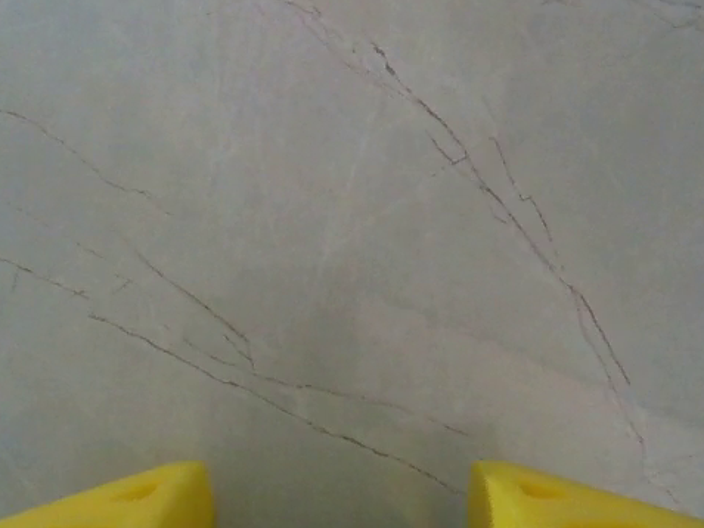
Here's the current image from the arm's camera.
How far back from the lens is the spot at pixel column 118, row 16?
Along the camera's viewing axis, the spot at pixel column 118, row 16 is 9.7 cm out.
Estimate how far from the lens the spot at pixel column 514, row 167 is.
The distance between the lens and the spot at pixel column 514, row 167 is 10.4 cm.
In this photo, does the spot at pixel column 623, row 390 lie less than 6 cm from the point the shot was taken from? True or false?
False.
What's the 3D distance the spot at pixel column 623, row 390 to the spot at pixel column 291, row 193?
Taking depth into account, the spot at pixel column 623, row 390 and the spot at pixel column 291, row 193 are 6.7 cm apart.
